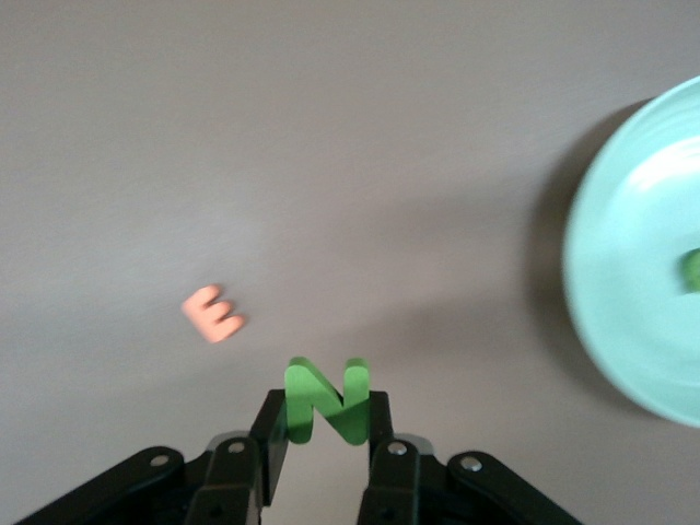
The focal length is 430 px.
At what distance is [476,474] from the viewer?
0.343ft

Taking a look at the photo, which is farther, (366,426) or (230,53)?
(230,53)

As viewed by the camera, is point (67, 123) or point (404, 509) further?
point (67, 123)

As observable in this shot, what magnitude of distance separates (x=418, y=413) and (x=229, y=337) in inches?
5.01

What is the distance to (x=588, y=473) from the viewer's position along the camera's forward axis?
26.6 cm

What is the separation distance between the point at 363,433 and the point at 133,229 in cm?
19.5

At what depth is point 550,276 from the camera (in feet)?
0.84

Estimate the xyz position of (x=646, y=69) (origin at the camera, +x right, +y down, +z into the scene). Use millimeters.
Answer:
(170, -115, 244)

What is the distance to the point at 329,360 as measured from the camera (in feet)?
0.86

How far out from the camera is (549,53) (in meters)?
0.24

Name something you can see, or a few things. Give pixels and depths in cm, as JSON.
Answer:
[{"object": "orange letter", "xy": [213, 313], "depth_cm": 25.3}]

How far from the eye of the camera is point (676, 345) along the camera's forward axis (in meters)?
0.25

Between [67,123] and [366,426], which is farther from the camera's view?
[67,123]

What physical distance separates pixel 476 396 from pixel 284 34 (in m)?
0.25

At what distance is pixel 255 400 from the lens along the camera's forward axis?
26.6cm

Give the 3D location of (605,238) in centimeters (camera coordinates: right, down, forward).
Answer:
(14.7, -1.7, 24.6)

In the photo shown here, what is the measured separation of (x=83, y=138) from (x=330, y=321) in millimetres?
185

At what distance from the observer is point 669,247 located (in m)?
0.25
